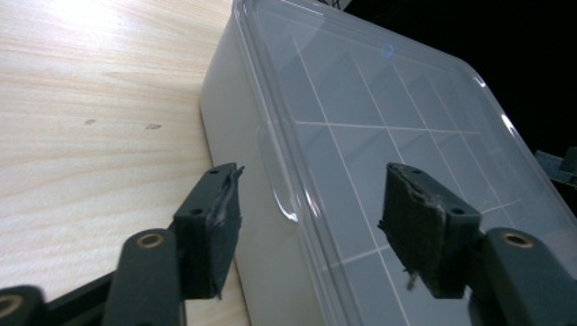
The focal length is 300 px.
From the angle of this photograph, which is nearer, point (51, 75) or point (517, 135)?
point (51, 75)

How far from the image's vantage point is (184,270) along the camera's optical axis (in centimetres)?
7.1

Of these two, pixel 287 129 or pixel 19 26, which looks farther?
pixel 19 26

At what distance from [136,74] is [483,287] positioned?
0.21 metres

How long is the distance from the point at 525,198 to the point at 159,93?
340 millimetres

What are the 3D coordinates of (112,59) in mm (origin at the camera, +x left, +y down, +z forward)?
(112, -66, 186)

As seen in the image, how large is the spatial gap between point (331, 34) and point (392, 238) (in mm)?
173

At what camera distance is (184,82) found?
209mm

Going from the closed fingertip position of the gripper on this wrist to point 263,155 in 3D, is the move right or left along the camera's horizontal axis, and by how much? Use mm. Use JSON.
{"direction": "left", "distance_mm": 21}

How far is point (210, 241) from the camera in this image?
70mm

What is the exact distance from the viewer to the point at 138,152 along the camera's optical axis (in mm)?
168

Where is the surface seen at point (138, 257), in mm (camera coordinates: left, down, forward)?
(31, 19, 60)

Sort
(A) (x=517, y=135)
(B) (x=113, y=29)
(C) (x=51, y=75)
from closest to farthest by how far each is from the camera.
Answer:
(C) (x=51, y=75), (B) (x=113, y=29), (A) (x=517, y=135)

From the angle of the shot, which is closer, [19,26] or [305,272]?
[305,272]

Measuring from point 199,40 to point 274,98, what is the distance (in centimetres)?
14.0

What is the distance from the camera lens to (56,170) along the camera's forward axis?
0.14 m

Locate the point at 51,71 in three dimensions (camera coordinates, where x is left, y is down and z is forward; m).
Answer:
(0.131, -0.051, 0.162)

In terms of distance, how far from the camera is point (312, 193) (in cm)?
11.7

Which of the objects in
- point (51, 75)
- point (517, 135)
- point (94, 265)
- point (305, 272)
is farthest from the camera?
point (517, 135)

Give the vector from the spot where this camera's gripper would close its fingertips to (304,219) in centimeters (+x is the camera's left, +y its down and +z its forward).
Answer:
(0.4, 1.4, -0.2)

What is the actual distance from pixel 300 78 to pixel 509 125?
0.24 metres

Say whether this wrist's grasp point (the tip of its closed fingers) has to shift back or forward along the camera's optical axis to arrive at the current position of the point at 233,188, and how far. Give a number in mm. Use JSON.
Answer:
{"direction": "back", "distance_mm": 25}

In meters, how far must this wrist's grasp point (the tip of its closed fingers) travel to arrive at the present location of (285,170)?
0.01

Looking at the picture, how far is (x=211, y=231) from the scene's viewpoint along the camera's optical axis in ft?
0.23

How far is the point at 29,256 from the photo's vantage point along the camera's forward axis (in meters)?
0.12

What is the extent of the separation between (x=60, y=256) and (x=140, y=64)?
4.96 inches

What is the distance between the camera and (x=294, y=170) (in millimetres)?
120
